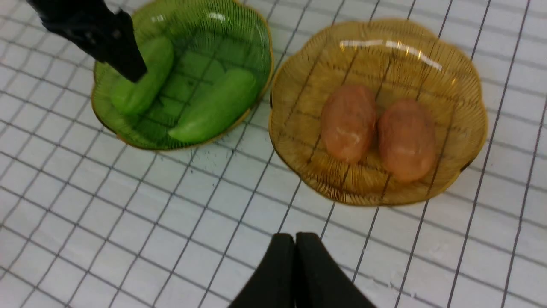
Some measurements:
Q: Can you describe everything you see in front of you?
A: I see a white tiled surface with two shiny dishes on it, one green and one amber. The green dish holds two long green vegetable-like items, and the amber dish holds two reddish-brown, potato-like items. A dark gripper shows at the bottom edge, and another dark object reaches in at the top left.
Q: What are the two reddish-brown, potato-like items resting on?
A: They are resting on the amber plate.
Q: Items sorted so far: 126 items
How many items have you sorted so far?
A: I have sorted 126 items so far.
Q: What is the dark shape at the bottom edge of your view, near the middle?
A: It looks like part of my own gripper.
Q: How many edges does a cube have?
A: A cube has 12 edges.
Q: Is the surface at 140,112 nearer the camera than the amber plate at pixel 469,107 is?
A: no
